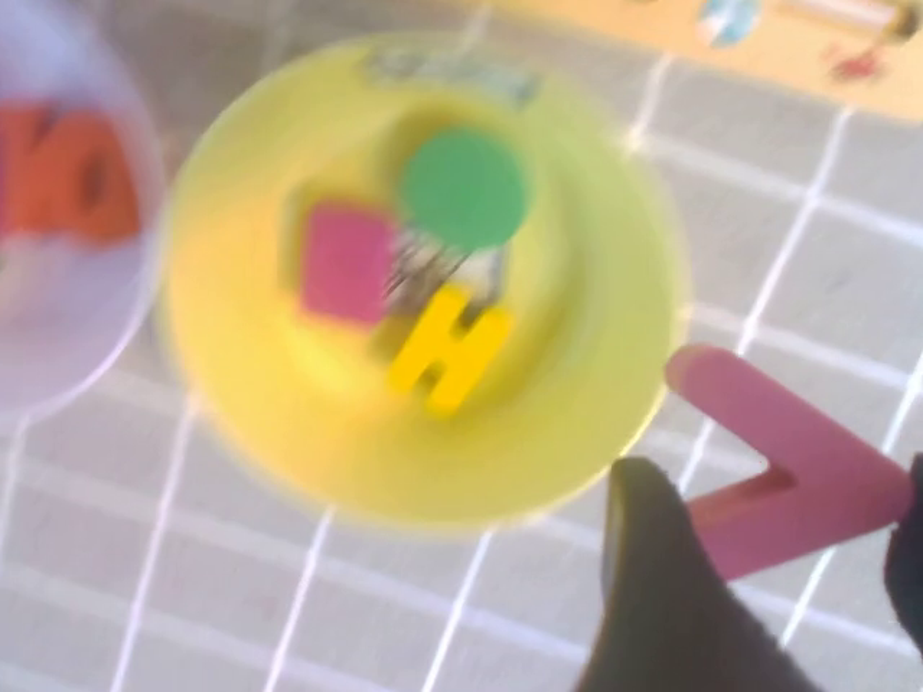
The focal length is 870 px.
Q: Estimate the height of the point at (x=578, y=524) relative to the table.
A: Approx. 0 millimetres.
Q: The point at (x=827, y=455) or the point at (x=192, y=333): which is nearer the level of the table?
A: The point at (x=192, y=333).
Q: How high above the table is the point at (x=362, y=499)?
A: Approx. 41 millimetres.
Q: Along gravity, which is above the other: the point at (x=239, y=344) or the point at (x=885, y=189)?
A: The point at (x=239, y=344).
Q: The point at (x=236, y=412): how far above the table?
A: Approx. 40 millimetres.
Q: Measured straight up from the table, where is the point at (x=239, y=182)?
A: Approx. 26 millimetres.
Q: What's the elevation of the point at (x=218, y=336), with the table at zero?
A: Approx. 32 millimetres.
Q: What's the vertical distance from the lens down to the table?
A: Approx. 243 millimetres.
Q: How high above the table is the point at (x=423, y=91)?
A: Approx. 16 millimetres.
